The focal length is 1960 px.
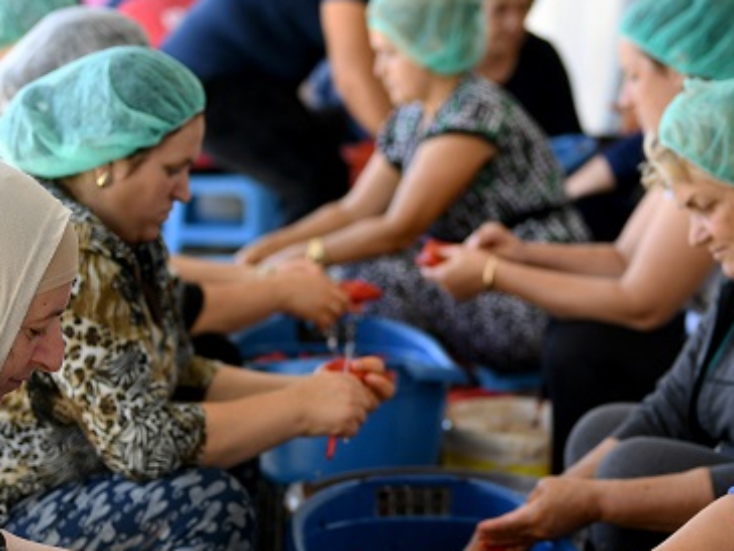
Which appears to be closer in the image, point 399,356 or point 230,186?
point 399,356

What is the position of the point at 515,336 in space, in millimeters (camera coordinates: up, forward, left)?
(-155, 4949, -376)

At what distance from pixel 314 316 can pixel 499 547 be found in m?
1.05

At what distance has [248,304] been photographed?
4.32 m

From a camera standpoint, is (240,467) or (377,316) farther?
(377,316)

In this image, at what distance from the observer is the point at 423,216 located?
4.93m

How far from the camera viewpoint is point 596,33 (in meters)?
7.53

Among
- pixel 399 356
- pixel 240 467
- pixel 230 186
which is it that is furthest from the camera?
pixel 230 186

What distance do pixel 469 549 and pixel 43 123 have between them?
1.04m

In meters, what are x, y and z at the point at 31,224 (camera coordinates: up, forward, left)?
(0.06, 2.45, 0.41)

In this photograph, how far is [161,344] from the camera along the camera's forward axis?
3.49 metres

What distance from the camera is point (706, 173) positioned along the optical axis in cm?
342

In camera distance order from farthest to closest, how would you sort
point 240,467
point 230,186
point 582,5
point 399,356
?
point 582,5
point 230,186
point 399,356
point 240,467

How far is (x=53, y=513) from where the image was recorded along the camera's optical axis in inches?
131

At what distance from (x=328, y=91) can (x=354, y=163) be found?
47.1 inches

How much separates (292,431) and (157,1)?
4551 millimetres

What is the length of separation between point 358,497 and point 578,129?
103 inches

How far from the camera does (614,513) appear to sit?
3259mm

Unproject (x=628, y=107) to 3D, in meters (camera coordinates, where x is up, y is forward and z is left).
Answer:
(0.46, 5.38, -0.72)

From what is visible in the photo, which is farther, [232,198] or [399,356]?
[232,198]

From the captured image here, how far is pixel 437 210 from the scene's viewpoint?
4934 millimetres

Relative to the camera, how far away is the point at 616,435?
3.70 meters

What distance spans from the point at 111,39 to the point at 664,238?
1.23 m
